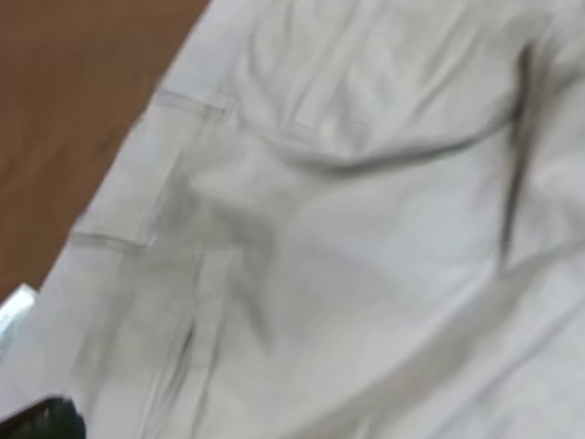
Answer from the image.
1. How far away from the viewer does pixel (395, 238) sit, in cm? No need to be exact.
~36 centimeters
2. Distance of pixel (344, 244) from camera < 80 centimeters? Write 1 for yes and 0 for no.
1
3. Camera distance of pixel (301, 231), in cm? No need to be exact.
~36 centimeters
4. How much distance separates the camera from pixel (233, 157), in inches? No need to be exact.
~15 inches
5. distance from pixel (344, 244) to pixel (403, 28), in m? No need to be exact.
~0.18 meters
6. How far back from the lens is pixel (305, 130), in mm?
~395 millimeters
